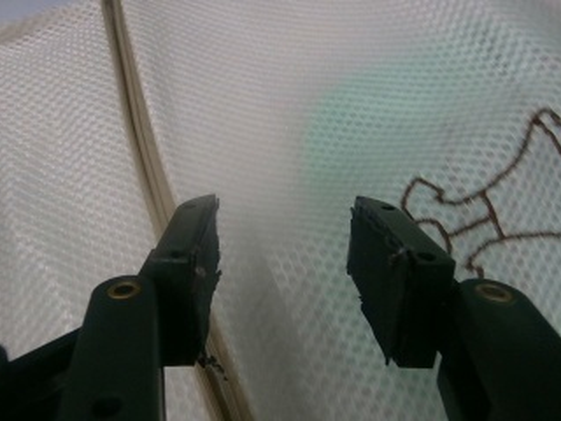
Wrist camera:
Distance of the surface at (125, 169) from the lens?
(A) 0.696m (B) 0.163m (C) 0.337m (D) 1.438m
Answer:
B
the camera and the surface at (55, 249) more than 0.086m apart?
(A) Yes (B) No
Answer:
A
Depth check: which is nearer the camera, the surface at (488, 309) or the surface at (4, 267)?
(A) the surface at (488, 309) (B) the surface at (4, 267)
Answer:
A
